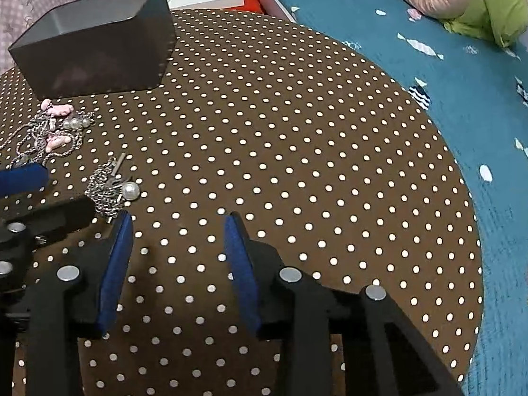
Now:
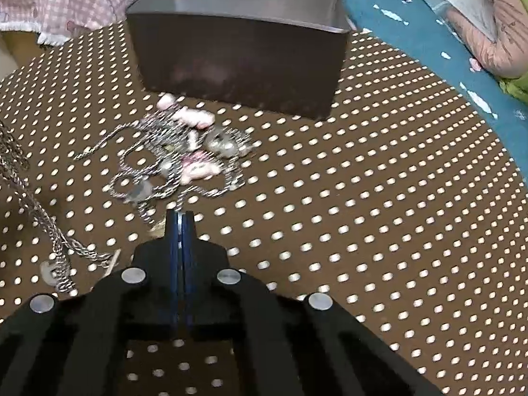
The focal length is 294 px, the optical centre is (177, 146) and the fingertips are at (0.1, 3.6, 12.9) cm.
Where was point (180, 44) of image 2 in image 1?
[53, 60]
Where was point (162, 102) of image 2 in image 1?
[42, 105]
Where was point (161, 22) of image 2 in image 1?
[36, 48]
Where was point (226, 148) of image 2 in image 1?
[74, 124]
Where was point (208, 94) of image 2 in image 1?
[75, 91]
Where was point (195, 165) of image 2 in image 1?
[53, 139]
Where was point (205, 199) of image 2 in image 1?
[59, 159]
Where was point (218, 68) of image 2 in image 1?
[81, 70]
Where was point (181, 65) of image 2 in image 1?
[58, 75]
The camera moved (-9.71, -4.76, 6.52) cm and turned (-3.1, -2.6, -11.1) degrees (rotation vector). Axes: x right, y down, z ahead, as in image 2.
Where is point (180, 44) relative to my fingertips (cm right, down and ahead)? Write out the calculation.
In image 1: (53, 60)
Lens distortion: too large to triangulate
Depth: about 17.9 cm
Right of the camera: about 0.2 cm
Down from the camera: about -6.5 cm
From the fingertips = (right, down, depth) - fingertips = (0.2, -6.5, 17.9) - (0.1, 3.6, 12.9) = (0.1, -10.1, 5.0) cm
Between the fingers? no
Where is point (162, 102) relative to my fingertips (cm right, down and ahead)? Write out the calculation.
In image 1: (42, 105)
Lens distortion: too large to triangulate
Depth: about 20.1 cm
Right of the camera = (x - centre x) * depth / focal length = (162 - 177) * 20.1 / 294 = -1.0 cm
Down from the camera = (y - centre y) * depth / focal length = (102 - 146) * 20.1 / 294 = -3.0 cm
From the fingertips = (right, down, depth) - fingertips = (-1.0, -3.0, 20.1) - (0.1, 3.6, 12.9) = (-1.1, -6.6, 7.2) cm
Between the fingers? no
